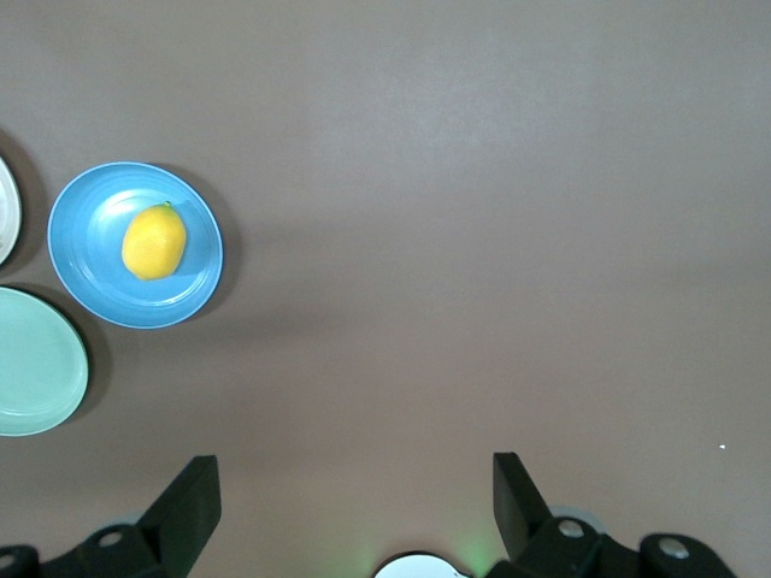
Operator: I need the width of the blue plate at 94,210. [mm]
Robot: 198
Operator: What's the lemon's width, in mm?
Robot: 69
